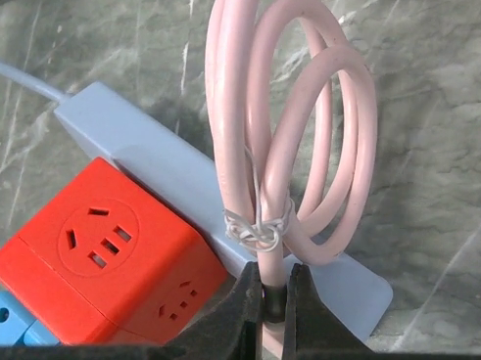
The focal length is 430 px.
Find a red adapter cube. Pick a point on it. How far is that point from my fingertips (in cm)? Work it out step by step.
Where the fingertips would meet: pixel (281, 272), depth: about 14.9 cm
Red adapter cube: pixel (109, 267), depth: about 15.1 cm
Ahead = object depth - fingertip depth = 15.1 - 14.9 = 0.2 cm
Right of the fingertips: about -6.2 cm
Down from the fingertips: about -0.1 cm
Straight-line distance = sqrt(ahead^2 + right^2 + down^2) = sqrt(0.2^2 + (-6.2)^2 + (-0.1)^2) = 6.2 cm
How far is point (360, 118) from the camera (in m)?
0.15
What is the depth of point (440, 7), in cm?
16.9
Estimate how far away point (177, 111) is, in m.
0.23
